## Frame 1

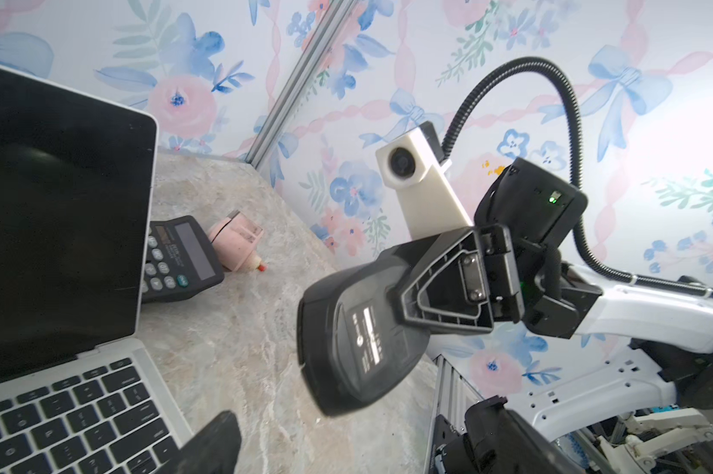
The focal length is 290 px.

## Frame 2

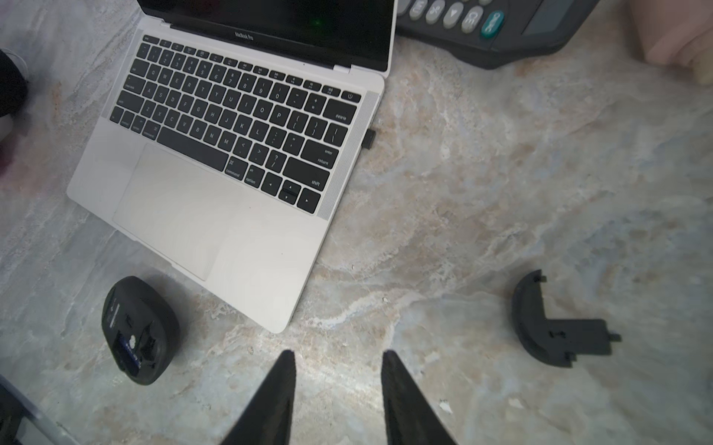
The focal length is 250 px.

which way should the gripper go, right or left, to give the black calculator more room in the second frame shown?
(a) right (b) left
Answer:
(b) left
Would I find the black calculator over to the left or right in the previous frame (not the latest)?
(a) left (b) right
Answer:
(a) left
